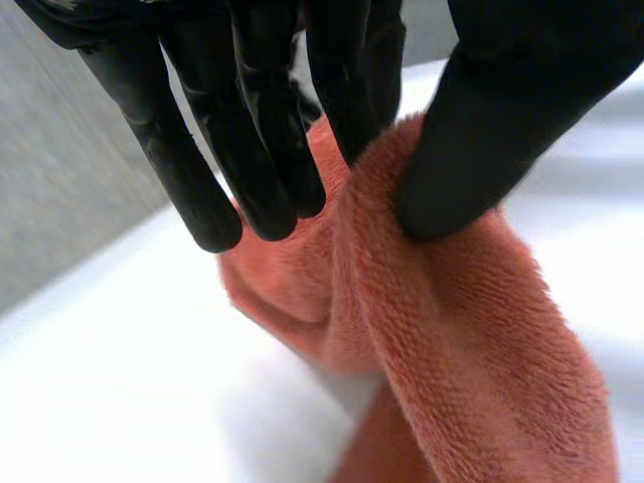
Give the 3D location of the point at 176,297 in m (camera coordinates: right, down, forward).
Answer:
(-0.178, 0.064, 0.480)

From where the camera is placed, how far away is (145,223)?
0.79m

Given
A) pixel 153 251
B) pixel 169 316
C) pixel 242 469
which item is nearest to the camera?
pixel 242 469

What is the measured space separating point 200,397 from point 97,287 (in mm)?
389

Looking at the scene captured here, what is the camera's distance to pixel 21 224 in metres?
0.67

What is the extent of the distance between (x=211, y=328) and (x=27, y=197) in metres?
0.51

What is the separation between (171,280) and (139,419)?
218 mm

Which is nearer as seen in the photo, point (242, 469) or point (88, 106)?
point (242, 469)

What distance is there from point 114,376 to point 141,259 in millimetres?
268

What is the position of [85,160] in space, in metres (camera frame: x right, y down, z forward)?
(-0.431, -0.153, 0.711)

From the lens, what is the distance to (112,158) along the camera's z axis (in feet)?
2.42

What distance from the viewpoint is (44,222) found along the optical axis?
2.267 ft

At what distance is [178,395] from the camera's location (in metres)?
0.34

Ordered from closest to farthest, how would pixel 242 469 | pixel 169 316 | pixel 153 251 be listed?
pixel 242 469 < pixel 169 316 < pixel 153 251

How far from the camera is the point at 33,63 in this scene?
25.34 inches

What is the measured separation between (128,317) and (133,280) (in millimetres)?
99

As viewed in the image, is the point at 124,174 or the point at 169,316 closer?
the point at 169,316

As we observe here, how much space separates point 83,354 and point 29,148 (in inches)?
16.30

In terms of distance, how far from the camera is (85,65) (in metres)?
0.69

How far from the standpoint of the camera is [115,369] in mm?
408

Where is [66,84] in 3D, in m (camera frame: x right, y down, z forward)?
(-0.441, -0.277, 0.674)

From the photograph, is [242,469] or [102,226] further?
[102,226]

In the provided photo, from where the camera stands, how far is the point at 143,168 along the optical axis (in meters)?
0.77
